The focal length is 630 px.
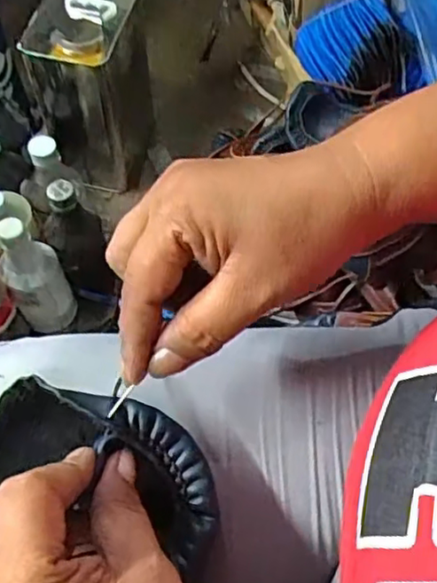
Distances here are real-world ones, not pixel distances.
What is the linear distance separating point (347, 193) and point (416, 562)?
137mm

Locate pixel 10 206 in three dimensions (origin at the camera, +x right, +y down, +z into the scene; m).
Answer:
(-0.243, -0.099, 0.762)

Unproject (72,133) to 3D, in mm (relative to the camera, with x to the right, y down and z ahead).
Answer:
(-197, -213, 881)

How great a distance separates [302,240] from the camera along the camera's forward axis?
242 millimetres

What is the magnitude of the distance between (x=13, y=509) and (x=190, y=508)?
0.279ft

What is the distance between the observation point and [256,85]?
1.05 metres

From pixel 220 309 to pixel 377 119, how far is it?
104 millimetres

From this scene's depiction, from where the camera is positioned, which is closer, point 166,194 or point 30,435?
point 166,194

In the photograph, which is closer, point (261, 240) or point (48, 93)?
point (261, 240)

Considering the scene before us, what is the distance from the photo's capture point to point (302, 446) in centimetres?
30.3

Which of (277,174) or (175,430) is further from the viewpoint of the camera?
(175,430)

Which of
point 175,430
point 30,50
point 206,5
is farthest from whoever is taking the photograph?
point 206,5

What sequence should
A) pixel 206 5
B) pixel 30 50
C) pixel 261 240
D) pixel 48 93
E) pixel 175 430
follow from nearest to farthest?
pixel 261 240 < pixel 175 430 < pixel 30 50 < pixel 48 93 < pixel 206 5

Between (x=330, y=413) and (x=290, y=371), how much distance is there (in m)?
0.03

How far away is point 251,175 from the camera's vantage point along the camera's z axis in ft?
0.81

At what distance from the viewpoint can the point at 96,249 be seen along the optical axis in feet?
2.62

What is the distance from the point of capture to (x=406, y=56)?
2.522ft

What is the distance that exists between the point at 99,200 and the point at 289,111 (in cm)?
35.1

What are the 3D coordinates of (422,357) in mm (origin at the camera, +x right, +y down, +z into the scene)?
(83, 27, 253)

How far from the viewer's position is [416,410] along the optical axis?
8.91 inches

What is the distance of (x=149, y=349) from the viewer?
10.40 inches

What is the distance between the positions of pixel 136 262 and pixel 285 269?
0.06m

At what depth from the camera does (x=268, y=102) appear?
1.05 metres
